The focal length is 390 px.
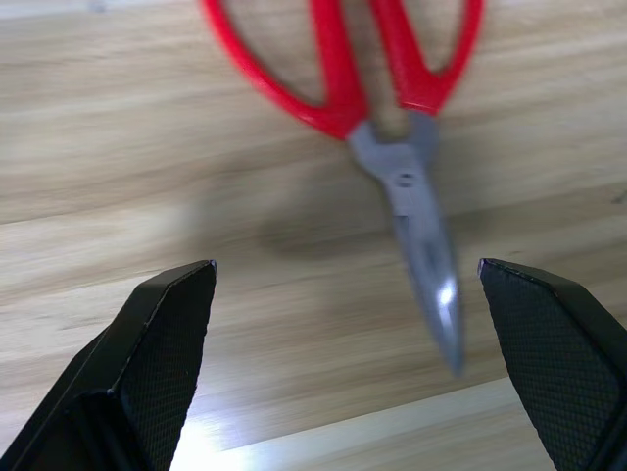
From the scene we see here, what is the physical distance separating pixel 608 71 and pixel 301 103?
11.7 cm

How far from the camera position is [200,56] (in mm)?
122

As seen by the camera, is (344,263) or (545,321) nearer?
(545,321)

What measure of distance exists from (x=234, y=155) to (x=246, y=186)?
0.011 m

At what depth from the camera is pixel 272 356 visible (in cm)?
12.6

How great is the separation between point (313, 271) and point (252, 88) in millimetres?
62

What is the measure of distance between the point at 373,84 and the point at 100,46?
0.087m

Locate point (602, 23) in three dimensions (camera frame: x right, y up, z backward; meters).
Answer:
(0.107, 0.080, -0.141)

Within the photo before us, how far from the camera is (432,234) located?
0.126m

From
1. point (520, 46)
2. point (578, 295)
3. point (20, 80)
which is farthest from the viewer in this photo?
point (520, 46)

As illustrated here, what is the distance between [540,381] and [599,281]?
0.088m

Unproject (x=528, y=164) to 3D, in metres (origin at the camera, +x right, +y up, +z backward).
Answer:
(0.077, 0.027, -0.137)

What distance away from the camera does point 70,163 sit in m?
0.117

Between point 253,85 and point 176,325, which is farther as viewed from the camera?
point 253,85

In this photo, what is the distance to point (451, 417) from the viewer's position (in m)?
0.134

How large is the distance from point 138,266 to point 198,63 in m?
0.067

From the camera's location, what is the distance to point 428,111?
0.419ft

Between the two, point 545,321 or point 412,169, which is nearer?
point 545,321

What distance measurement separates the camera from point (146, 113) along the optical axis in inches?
4.72

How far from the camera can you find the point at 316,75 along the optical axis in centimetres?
12.8

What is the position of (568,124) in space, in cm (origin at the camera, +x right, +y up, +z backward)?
(9.4, 4.2, -13.9)

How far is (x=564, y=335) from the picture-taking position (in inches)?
2.75

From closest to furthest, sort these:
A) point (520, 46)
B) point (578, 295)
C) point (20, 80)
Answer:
1. point (578, 295)
2. point (20, 80)
3. point (520, 46)
